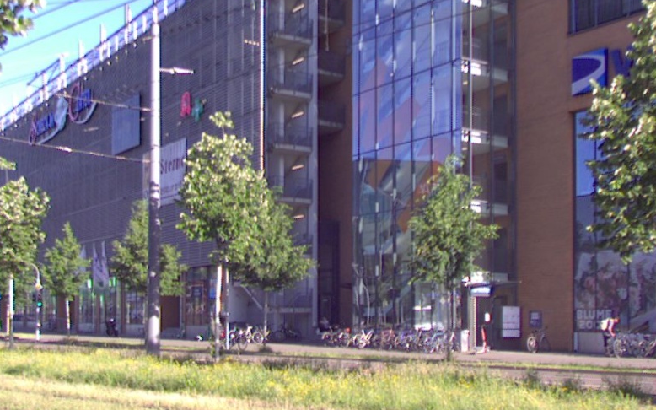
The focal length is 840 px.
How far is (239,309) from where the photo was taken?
170ft

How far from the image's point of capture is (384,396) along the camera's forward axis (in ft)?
47.8

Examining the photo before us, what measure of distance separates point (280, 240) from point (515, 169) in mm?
12026

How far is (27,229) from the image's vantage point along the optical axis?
28231 millimetres

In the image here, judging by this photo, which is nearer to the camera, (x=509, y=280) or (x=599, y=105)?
(x=599, y=105)

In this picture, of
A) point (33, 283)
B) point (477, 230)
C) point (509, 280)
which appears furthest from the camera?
point (33, 283)

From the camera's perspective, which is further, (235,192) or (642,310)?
(642,310)

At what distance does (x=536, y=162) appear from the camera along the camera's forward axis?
130 ft

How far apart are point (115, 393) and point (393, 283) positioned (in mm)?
26216

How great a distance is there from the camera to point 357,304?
1717 inches

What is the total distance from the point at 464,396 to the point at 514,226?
27.3m

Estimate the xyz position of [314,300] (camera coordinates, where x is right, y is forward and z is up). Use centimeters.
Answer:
(-78, 4911, -548)

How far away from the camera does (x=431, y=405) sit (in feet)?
45.0

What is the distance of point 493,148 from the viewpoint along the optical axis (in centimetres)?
4083

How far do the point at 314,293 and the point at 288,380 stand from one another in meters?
32.4

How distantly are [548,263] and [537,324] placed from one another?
2726mm

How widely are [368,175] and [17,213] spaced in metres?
20.3

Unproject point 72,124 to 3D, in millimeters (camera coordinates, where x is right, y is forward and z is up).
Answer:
(-22523, 73665, 6826)

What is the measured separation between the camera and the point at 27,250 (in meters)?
28.5

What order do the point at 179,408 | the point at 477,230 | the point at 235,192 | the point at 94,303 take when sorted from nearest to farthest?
1. the point at 179,408
2. the point at 235,192
3. the point at 477,230
4. the point at 94,303

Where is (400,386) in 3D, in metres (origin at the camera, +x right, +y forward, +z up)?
(1.25, 14.62, -3.10)

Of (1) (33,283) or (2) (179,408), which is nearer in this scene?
(2) (179,408)

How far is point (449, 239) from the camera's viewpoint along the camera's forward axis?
2951 cm
